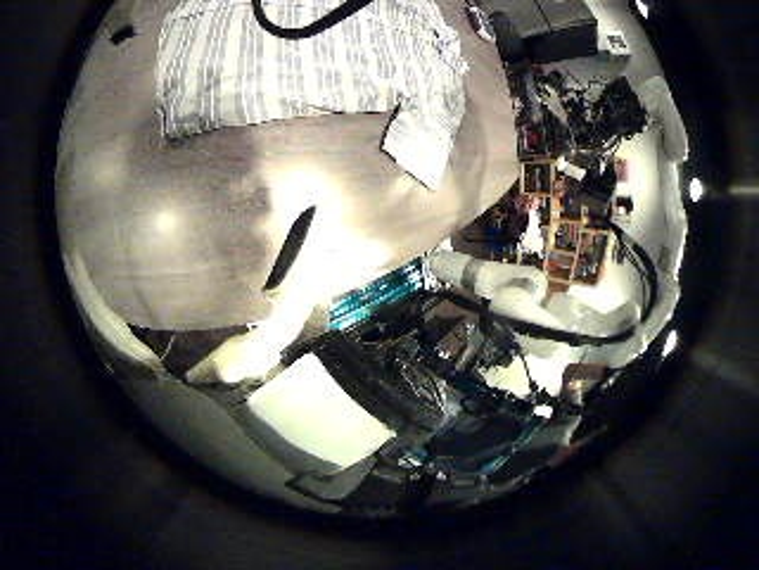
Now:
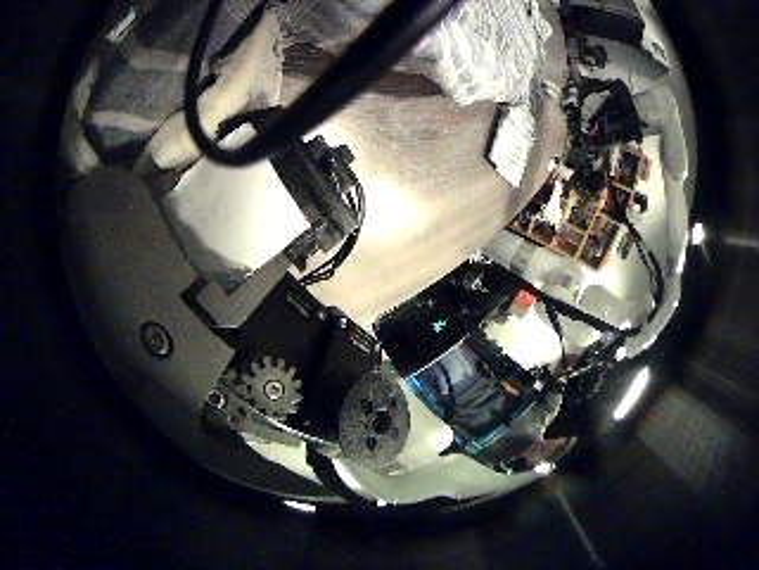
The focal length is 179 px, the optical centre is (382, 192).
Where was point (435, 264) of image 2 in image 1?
[351, 265]
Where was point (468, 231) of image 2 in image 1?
[385, 238]
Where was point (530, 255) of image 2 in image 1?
[477, 269]
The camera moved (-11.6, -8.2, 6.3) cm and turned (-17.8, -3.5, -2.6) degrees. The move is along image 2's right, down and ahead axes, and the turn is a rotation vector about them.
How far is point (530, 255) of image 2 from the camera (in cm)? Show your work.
Same point in image 1: (477, 269)
Lens distortion: too large to triangulate
Depth ≈ 34.8 cm
